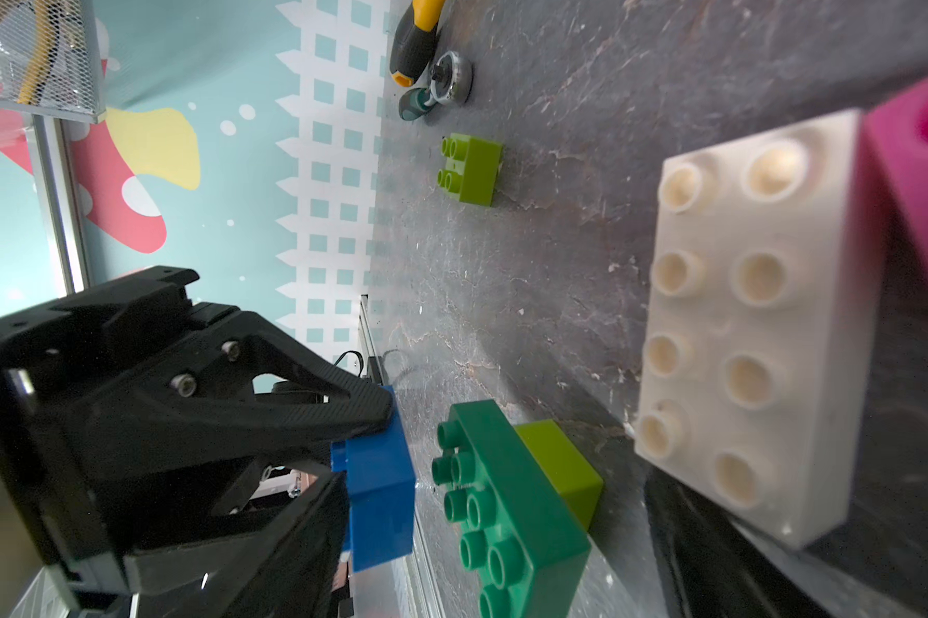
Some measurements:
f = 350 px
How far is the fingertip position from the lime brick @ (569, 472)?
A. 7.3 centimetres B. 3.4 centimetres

B.

